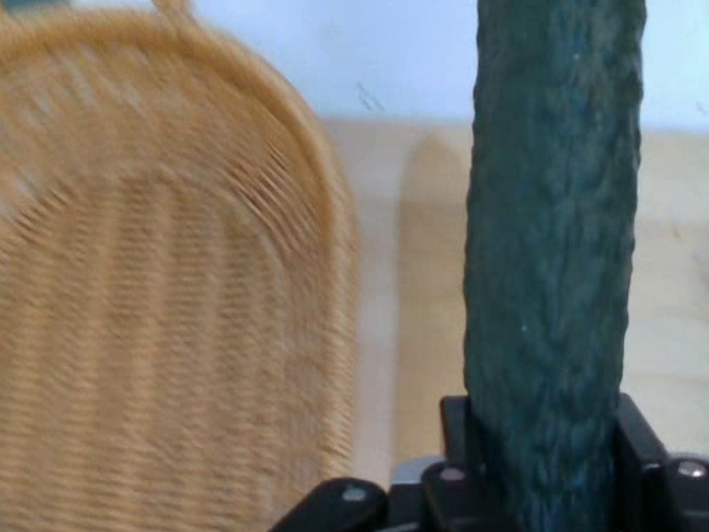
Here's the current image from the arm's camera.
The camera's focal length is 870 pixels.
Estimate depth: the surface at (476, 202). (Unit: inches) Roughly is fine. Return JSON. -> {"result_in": 6}
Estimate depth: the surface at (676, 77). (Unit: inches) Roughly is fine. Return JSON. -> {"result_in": 17}
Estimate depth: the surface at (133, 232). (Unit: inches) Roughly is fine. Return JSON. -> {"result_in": 17}
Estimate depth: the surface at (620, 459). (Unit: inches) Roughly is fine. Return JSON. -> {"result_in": 6}
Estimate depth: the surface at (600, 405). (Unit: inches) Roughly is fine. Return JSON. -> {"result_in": 6}
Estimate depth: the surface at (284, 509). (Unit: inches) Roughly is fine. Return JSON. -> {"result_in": 15}
